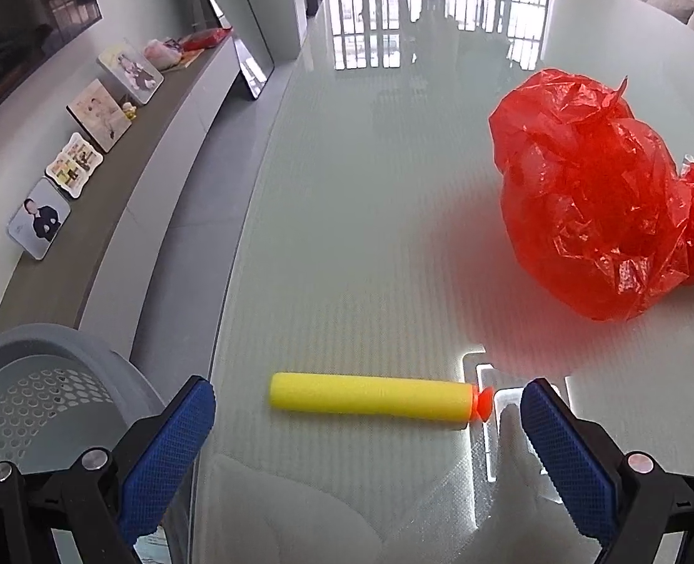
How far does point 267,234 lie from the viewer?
0.170 meters

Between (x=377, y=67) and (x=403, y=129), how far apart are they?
0.093 meters

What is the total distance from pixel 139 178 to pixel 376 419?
910 millimetres

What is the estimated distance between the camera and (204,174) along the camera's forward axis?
1.365m

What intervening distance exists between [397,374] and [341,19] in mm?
382

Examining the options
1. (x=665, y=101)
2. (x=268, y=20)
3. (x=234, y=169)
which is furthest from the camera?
(x=268, y=20)

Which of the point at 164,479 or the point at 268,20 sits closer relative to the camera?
the point at 164,479

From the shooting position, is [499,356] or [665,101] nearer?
[499,356]

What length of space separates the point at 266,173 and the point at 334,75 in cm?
11.9

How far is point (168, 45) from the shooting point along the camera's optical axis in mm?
1119

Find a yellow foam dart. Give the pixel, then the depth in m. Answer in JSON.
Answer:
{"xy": [371, 394], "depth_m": 0.113}

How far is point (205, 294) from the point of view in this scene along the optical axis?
1.048m

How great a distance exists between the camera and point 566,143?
0.097 m

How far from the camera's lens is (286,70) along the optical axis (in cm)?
184.8

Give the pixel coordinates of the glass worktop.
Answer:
[368, 204]

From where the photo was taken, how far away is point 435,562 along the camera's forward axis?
0.091 meters

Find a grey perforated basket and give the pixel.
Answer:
(25, 397)

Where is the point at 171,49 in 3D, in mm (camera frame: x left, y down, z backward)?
(666, -855, -1124)

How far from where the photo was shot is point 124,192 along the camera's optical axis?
2.537 ft

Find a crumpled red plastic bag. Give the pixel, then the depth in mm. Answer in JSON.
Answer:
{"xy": [606, 204], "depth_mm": 94}

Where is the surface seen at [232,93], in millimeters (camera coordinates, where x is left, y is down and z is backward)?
(574, -917, -1660)
